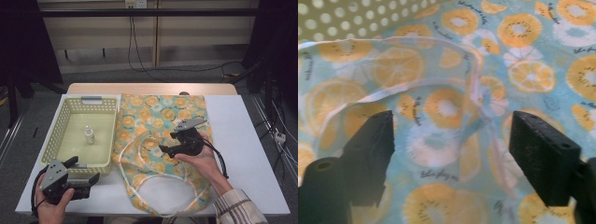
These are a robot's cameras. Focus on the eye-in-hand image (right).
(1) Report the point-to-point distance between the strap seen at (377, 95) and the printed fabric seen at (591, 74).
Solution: approx. 21 cm
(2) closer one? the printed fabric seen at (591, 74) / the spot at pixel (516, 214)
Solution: the spot at pixel (516, 214)
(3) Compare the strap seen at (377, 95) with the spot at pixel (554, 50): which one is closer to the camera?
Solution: the strap seen at (377, 95)
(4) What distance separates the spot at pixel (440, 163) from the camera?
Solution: approx. 16 cm
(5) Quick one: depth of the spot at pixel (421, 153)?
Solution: approx. 17 cm
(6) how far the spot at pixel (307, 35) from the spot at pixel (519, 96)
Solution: approx. 22 cm
